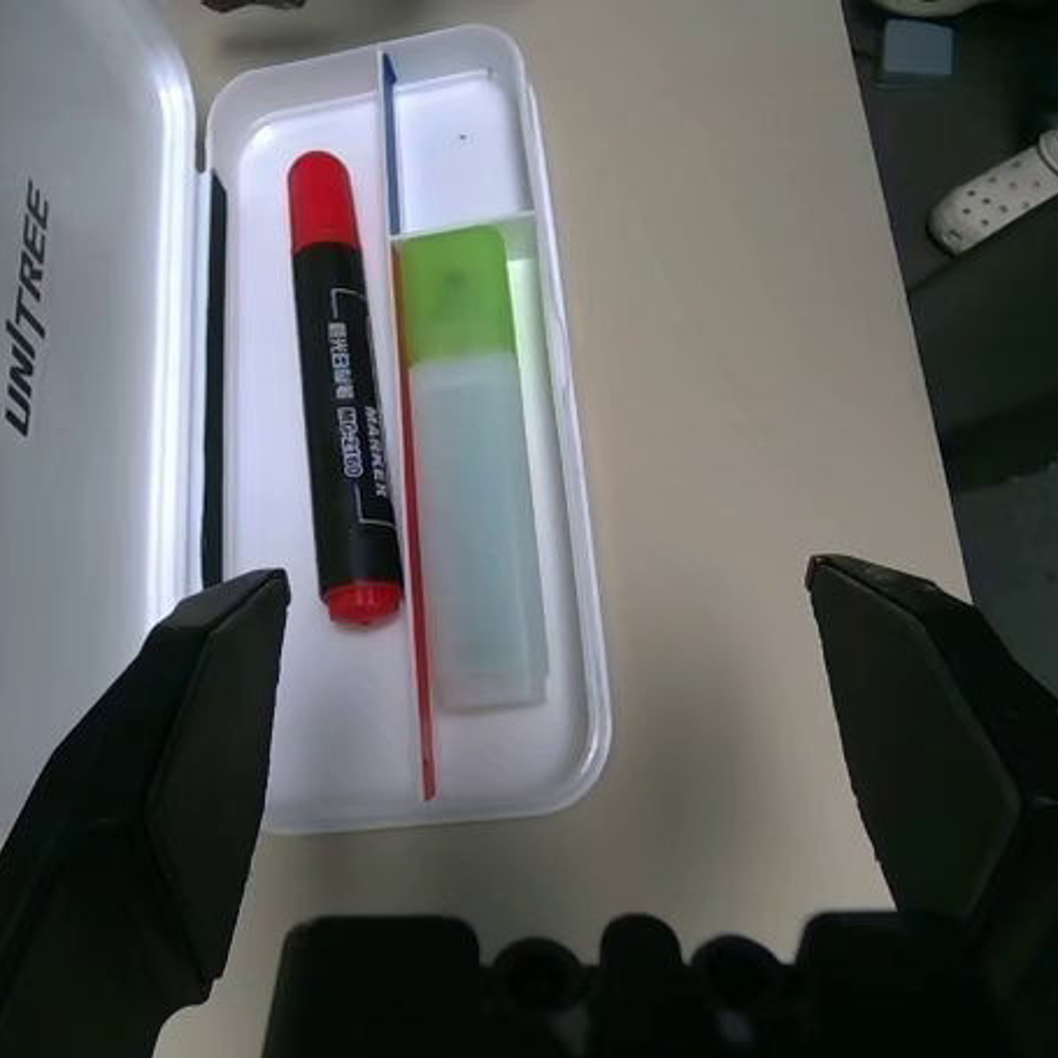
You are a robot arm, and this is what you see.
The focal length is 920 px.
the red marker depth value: 0.21 m
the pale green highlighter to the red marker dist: 0.03 m
